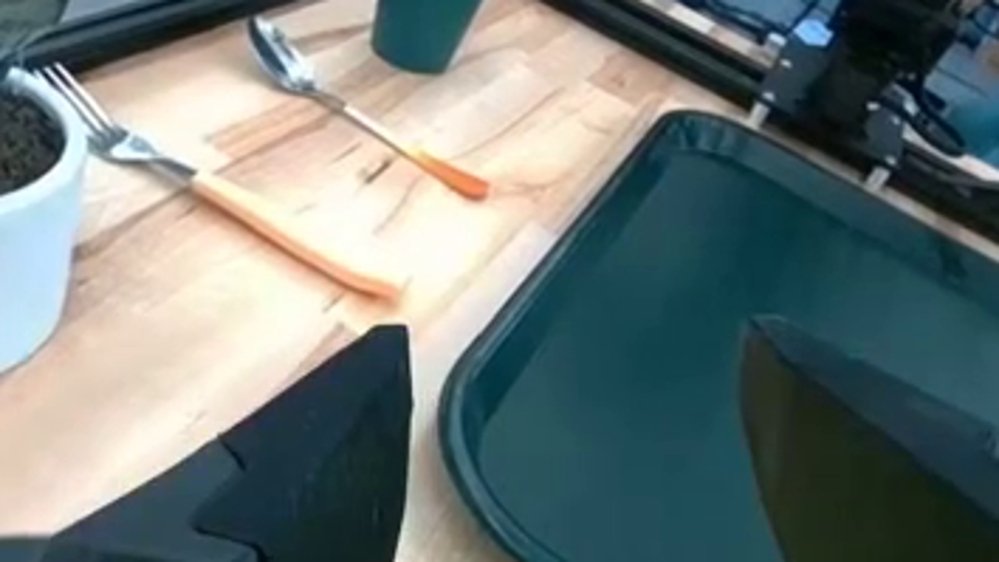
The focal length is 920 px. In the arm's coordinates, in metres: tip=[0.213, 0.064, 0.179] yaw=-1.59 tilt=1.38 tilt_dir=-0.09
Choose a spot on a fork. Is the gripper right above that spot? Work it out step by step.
Fork: at (119, 145)
Going straight down, the gripper lands: below the image
Error right in the image ≈ -0.128 m
Error up in the image ≈ 0.302 m
Image right, in the arm's axes = (cos(yaw), sin(yaw)) = (cos(-1.59), sin(-1.59)) = (-0.019, -1.000)
Image up, in the arm's axes = (-sin(yaw), cos(yaw)) = (1.000, -0.019)
Move = error right × image right + error up × image up = -0.128 × (-0.019, -1.000) + 0.302 × (1.000, -0.019) = (0.304, 0.122) m
New position = tip + move = (0.213, 0.064) + (0.304, 0.122) = (0.517, 0.186) m
Length of the move = √(0.304² + 0.122²) = 0.328 m
Lined up (within 0.02 m)? 0.328 ≥ 0.02, so no
